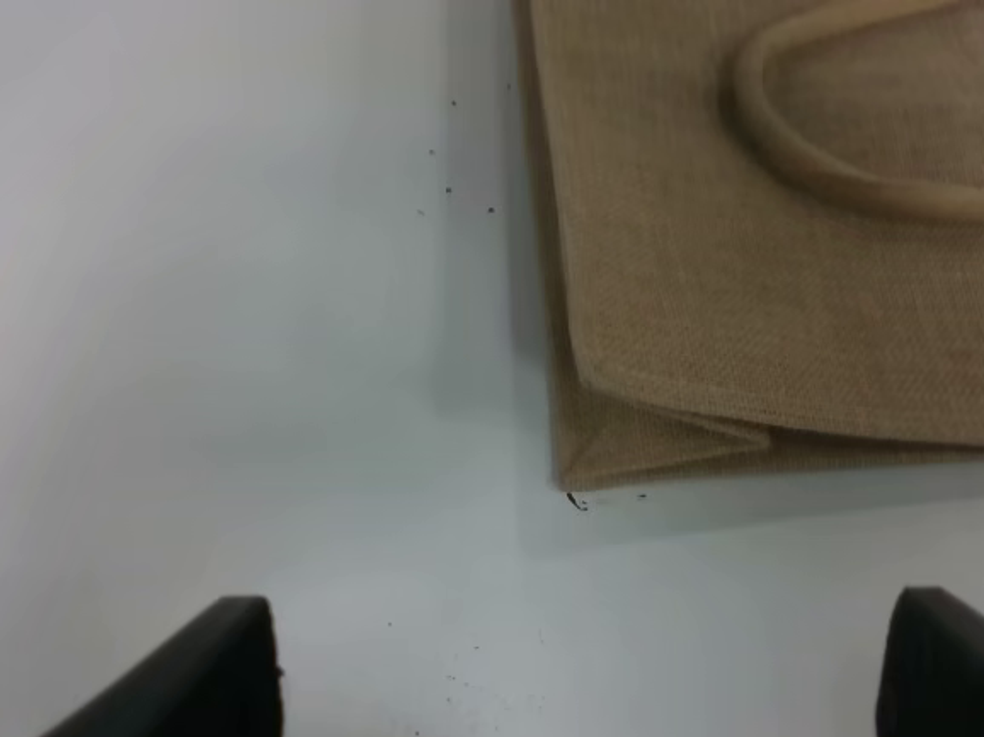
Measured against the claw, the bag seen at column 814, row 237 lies right.
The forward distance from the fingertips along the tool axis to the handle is 302 millimetres.
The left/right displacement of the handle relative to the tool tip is 107 millimetres right.
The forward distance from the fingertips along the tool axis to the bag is 286 millimetres.
